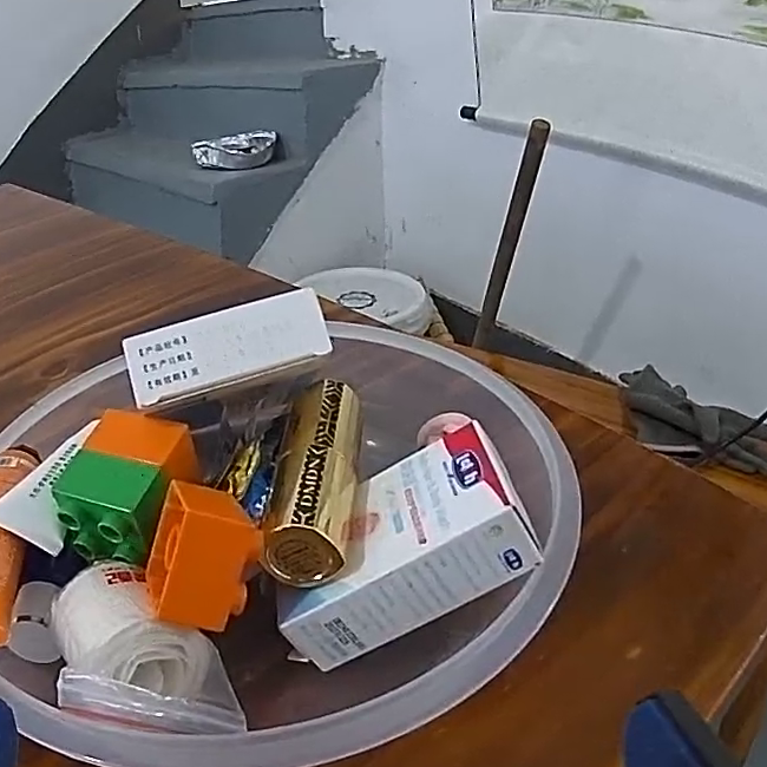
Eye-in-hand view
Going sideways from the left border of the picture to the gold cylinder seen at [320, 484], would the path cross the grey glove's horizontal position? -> No
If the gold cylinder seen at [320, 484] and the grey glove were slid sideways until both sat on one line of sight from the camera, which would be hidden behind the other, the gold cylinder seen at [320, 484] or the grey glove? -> The grey glove
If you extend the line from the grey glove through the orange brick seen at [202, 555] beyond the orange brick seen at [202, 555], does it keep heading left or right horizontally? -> Left
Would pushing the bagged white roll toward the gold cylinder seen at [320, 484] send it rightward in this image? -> Yes
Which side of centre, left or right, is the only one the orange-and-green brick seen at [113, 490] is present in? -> Left
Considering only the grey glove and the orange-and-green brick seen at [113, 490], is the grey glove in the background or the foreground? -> The background
